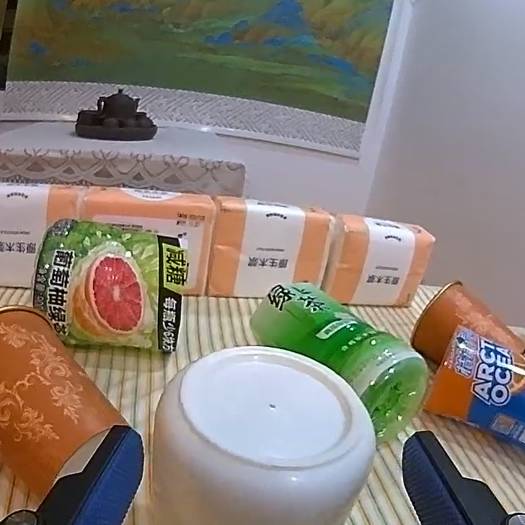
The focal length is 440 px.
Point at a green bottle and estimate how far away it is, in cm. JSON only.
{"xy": [344, 352], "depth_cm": 24.7}
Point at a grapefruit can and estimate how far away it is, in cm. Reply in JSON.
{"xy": [109, 287], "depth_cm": 25.4}
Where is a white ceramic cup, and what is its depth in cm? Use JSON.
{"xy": [261, 485], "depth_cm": 10.7}
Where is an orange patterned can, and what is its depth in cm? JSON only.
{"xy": [27, 391], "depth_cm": 16.2}
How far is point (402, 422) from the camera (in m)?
0.26
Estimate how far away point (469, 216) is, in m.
1.27
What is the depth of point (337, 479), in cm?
11.4
